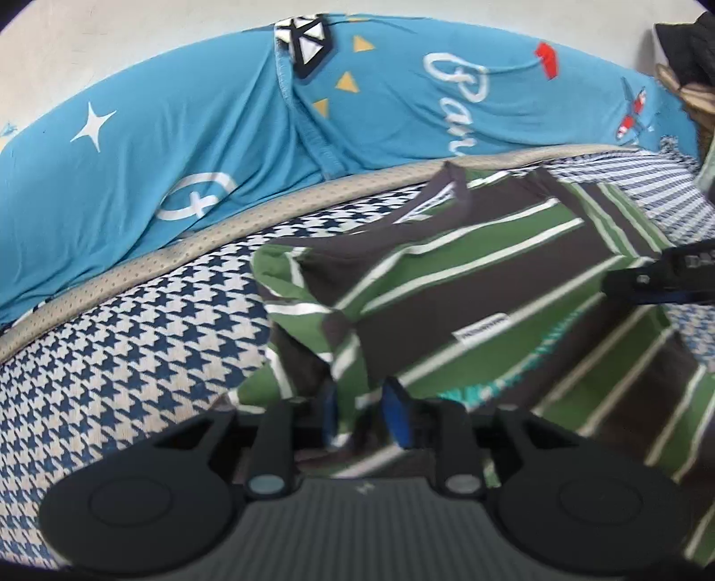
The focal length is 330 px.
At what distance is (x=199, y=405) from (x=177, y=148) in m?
0.209

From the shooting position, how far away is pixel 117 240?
0.783ft

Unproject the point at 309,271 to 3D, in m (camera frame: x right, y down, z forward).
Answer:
(-0.035, -0.023, 0.208)

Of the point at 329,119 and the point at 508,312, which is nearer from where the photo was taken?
the point at 508,312

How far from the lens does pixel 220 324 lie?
0.686 feet

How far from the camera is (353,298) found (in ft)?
0.660

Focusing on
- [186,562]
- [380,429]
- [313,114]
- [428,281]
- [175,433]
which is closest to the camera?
[186,562]

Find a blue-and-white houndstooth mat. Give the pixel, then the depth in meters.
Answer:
(133, 349), 0.196 meters

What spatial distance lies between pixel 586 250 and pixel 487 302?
12.4 centimetres

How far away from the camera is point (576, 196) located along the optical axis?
0.288m

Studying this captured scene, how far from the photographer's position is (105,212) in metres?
0.223

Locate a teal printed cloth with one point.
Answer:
(155, 147)

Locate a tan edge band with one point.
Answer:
[223,223]

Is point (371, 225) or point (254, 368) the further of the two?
point (371, 225)

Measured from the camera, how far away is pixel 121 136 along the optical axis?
199 mm

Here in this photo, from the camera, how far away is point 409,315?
0.201 m

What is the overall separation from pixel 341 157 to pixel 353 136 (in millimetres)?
23

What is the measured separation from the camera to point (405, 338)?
0.192 meters

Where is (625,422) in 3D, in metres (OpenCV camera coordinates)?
(0.160, 0.070, 0.148)

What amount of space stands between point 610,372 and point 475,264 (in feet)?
0.404
